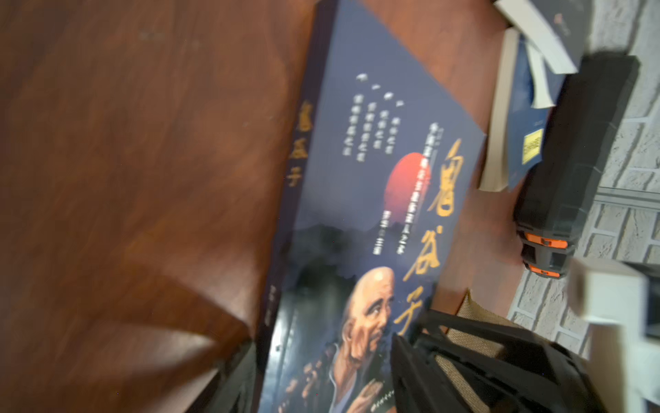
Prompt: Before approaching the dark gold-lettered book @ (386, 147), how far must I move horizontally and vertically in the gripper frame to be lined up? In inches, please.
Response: Aligning the claw with the dark gold-lettered book @ (386, 147) in gripper coordinates takes 1.1 inches right and 2.6 inches up.

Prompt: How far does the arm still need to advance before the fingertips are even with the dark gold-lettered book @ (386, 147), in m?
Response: The approach depth from the fingertips to the dark gold-lettered book @ (386, 147) is about 0.044 meters.

